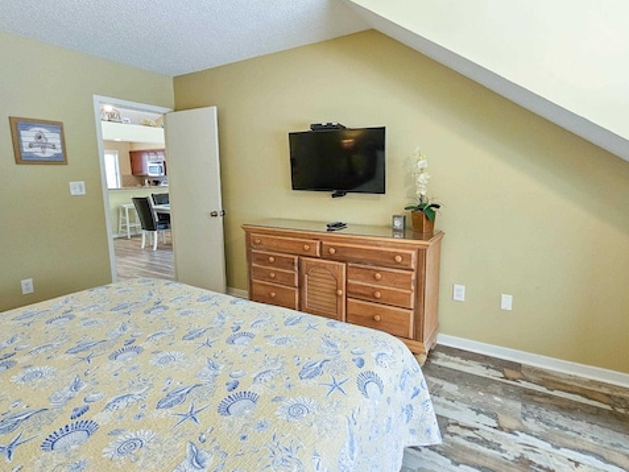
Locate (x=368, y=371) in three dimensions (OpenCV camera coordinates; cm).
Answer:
(18, 45, 118)

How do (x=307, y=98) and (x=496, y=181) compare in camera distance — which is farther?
(x=307, y=98)

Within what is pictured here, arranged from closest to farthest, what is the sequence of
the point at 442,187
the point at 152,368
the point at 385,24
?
the point at 152,368
the point at 385,24
the point at 442,187

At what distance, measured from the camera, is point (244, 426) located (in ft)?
2.99

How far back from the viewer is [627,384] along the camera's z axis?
2137 mm

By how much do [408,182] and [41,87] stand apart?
302cm

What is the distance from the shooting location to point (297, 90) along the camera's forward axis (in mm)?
2937

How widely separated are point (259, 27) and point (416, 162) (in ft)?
4.98

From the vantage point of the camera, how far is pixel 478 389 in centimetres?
211

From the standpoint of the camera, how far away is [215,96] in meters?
3.43

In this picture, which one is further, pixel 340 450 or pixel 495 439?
pixel 495 439

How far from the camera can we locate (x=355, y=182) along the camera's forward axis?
266cm

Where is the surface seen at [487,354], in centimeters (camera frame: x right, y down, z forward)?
(122, 83, 250)

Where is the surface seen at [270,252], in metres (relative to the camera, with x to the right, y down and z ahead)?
(-0.35, 0.12, 2.77)

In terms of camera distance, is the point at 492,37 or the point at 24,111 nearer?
the point at 492,37

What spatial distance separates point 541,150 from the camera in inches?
84.0

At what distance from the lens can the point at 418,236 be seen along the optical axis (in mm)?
2317

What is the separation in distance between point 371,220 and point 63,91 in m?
2.80

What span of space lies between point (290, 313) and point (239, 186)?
2.14 m

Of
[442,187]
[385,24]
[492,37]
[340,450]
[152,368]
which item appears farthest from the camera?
[442,187]

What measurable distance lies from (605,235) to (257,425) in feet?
7.41

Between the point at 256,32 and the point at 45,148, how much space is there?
1.97 meters

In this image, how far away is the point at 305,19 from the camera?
2.34 meters
